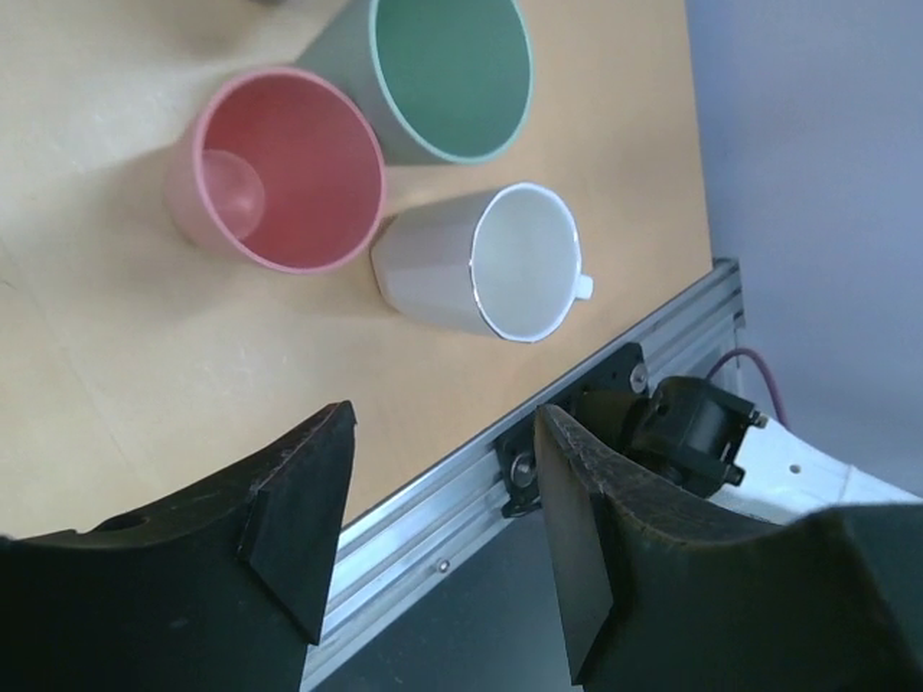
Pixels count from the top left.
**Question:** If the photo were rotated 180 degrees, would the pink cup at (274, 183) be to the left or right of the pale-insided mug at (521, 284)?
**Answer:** Right.

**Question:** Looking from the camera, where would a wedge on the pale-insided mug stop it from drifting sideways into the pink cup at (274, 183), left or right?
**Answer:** Left.

